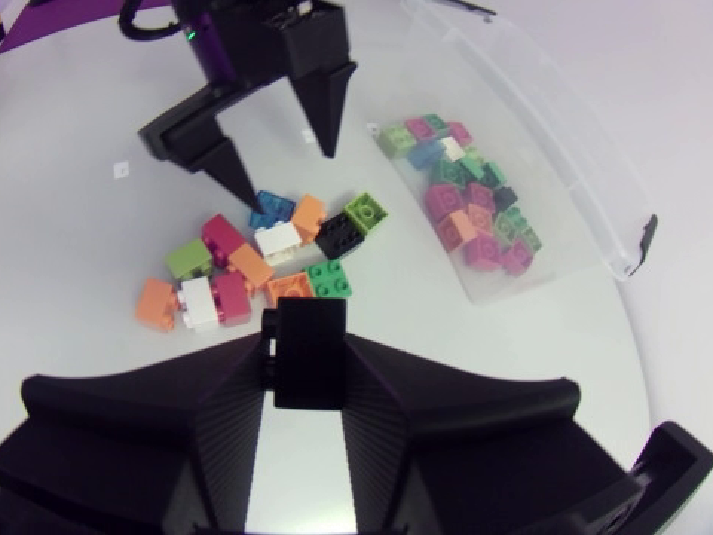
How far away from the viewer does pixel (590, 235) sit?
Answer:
18.3cm
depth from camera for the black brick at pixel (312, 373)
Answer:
9.0cm
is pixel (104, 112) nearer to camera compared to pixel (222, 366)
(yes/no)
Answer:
no
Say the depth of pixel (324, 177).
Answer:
32.6cm
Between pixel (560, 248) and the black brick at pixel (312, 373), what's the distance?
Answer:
21.0cm
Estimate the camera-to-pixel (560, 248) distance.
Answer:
21.6cm
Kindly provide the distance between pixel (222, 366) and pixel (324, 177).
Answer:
28.4cm
